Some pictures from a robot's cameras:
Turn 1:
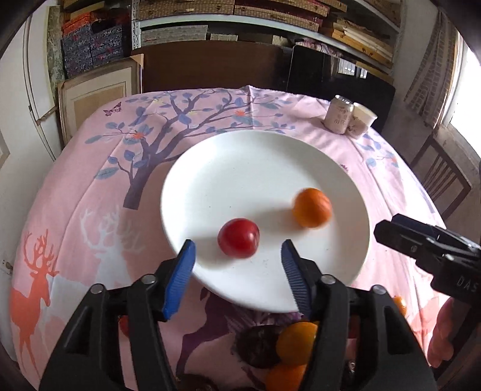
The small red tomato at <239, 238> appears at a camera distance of fifteen centimetres.
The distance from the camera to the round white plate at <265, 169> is twenty-seven centimetres.
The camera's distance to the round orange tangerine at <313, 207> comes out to nineteen centimetres.
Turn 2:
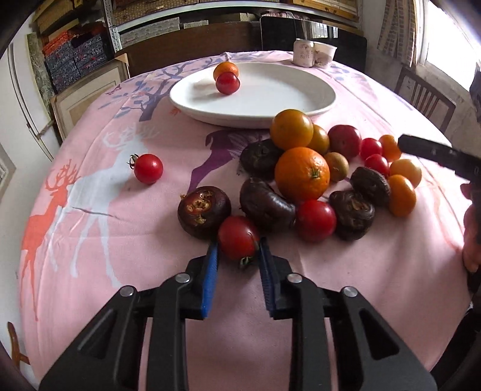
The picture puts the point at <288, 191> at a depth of thirteen centimetres.
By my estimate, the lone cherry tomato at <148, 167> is sixteen centimetres from the camera.
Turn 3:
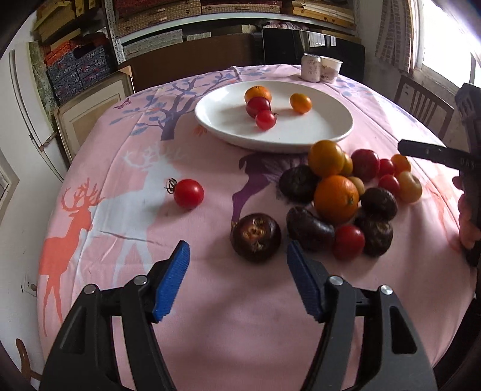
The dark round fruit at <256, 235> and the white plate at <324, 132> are twenty-one centimetres apart.
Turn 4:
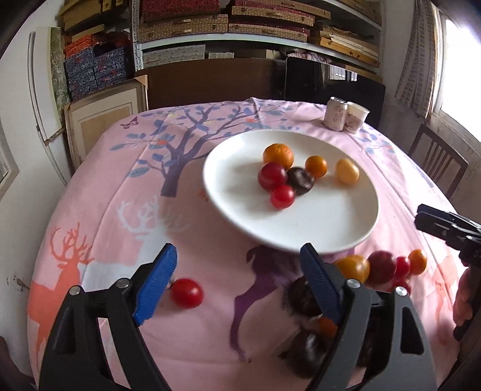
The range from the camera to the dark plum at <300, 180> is twenty-four centimetres.
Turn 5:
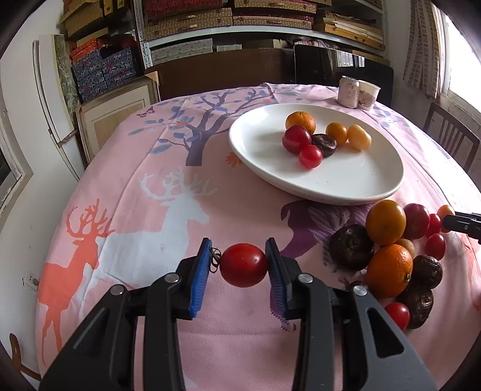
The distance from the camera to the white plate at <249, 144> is twenty-five centimetres.
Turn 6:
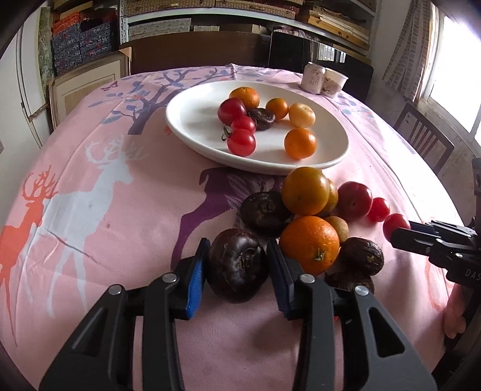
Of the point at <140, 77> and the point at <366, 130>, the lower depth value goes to the point at <366, 130>.
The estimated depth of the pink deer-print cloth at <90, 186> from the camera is sixteen centimetres.
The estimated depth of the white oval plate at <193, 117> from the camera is twenty-four centimetres.
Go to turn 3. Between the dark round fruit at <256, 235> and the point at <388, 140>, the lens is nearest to the dark round fruit at <256, 235>.
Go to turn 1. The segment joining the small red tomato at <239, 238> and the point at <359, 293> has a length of eleven centimetres.
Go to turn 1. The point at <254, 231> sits sixteen centimetres from the camera.
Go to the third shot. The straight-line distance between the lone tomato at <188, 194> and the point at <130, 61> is one hundred twenty-two centimetres.
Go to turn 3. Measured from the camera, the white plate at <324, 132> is twenty-five centimetres away.
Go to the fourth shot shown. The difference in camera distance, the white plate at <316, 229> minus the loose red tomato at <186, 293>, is seven centimetres.
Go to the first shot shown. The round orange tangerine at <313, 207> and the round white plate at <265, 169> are eleven centimetres apart.
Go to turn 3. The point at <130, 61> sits seventy-seven centimetres from the camera.
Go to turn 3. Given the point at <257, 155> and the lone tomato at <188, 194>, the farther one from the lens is the point at <257, 155>.
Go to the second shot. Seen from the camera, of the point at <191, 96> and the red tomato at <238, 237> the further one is the point at <191, 96>.
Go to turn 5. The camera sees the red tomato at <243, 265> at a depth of ten centimetres.
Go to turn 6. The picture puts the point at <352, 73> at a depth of one hundred centimetres.
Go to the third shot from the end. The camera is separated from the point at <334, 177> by twenty-eight centimetres.
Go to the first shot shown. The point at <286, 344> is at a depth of ten centimetres.
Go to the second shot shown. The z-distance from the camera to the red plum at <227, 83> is twenty-five centimetres.
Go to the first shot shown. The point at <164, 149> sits twenty-nine centimetres from the camera.
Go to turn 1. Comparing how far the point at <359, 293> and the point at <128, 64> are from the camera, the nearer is the point at <359, 293>.
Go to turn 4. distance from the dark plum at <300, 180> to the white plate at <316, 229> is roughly seven centimetres
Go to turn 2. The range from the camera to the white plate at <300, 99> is twenty-six centimetres.
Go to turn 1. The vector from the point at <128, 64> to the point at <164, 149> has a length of ninety-two centimetres.
